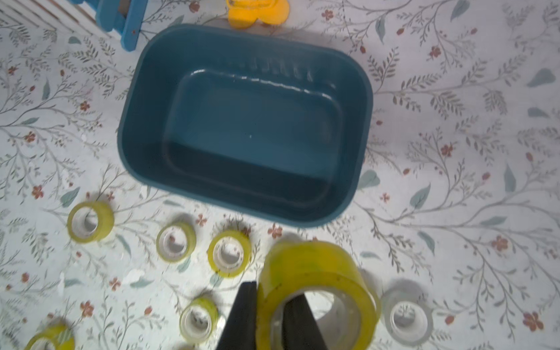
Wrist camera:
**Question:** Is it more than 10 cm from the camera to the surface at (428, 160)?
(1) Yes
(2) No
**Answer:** 1

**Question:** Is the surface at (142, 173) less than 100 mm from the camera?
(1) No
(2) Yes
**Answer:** 1

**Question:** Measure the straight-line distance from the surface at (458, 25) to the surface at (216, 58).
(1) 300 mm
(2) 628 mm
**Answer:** 1

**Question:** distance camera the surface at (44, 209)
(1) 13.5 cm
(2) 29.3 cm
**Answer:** 2

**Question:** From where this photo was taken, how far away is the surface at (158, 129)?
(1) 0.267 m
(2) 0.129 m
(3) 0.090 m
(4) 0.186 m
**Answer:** 1

